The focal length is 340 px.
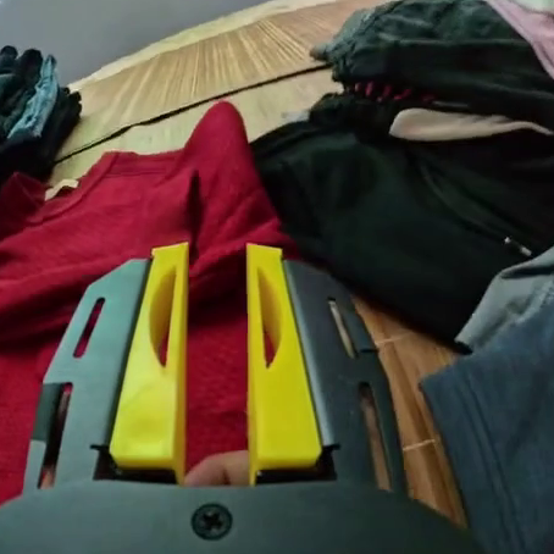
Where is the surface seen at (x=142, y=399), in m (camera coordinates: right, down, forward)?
(-0.029, 0.027, 0.067)

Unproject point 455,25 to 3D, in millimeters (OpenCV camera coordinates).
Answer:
(240, -309, 332)

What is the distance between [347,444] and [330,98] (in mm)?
447

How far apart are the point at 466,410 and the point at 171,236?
0.288m

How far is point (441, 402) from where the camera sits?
19.5 cm

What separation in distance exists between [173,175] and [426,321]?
32.2 centimetres

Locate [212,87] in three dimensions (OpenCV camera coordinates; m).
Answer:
(-0.125, -0.401, 0.643)

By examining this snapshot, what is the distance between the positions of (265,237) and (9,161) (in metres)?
0.628

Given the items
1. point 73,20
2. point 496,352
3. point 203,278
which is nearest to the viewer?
point 496,352

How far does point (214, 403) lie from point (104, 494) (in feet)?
0.643

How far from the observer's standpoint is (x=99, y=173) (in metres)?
0.483

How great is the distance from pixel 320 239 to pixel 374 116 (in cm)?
18.4

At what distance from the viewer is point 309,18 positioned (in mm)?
899

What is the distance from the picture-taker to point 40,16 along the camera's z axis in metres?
1.445

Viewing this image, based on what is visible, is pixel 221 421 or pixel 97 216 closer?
pixel 221 421

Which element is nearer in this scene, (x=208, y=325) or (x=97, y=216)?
(x=208, y=325)

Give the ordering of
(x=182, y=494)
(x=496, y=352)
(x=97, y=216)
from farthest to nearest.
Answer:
1. (x=97, y=216)
2. (x=496, y=352)
3. (x=182, y=494)

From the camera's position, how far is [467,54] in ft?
0.975

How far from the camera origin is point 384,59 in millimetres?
341

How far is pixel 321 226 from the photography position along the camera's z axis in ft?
1.023

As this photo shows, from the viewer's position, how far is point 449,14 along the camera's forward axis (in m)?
0.340

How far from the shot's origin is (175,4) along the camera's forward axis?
1606mm

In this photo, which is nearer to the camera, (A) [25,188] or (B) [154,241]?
(B) [154,241]
